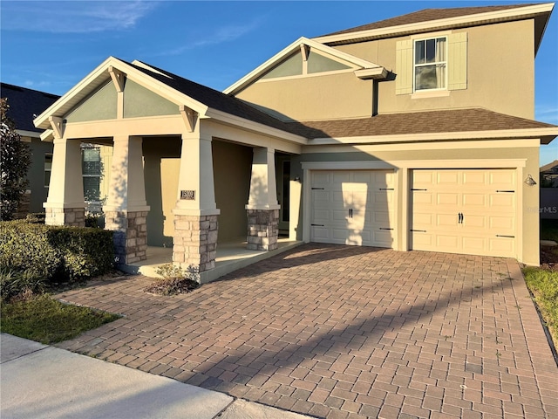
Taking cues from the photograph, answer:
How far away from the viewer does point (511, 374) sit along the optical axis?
13.0ft

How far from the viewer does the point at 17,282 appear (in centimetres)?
656

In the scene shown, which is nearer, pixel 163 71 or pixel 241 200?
pixel 163 71

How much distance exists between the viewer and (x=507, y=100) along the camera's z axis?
36.1ft

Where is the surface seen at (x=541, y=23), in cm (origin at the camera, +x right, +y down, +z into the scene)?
(757, -536, 1107)

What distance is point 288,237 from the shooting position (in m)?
12.8

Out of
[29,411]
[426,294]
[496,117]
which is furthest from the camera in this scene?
[496,117]

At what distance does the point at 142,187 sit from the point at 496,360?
7.34 meters

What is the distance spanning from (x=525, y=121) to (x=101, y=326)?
35.2 ft

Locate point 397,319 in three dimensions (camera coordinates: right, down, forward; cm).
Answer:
(171, 159, 558)

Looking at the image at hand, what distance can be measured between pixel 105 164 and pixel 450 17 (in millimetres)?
11621

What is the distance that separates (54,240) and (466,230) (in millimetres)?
9824

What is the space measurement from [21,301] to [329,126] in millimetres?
9422

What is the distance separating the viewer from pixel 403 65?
12211 mm

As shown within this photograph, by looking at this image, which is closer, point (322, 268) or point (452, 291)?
point (452, 291)

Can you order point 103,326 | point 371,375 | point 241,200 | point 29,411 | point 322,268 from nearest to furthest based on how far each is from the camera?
1. point 29,411
2. point 371,375
3. point 103,326
4. point 322,268
5. point 241,200

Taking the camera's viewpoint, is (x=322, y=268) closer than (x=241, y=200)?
Yes

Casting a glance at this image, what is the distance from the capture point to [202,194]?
7.46 meters

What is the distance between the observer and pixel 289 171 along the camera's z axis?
1309cm

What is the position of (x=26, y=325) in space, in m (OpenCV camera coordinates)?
(-3.42, 1.57, 5.21)

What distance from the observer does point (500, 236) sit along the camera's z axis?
33.0 feet

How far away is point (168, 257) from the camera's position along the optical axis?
30.1 ft

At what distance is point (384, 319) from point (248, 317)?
1954 mm
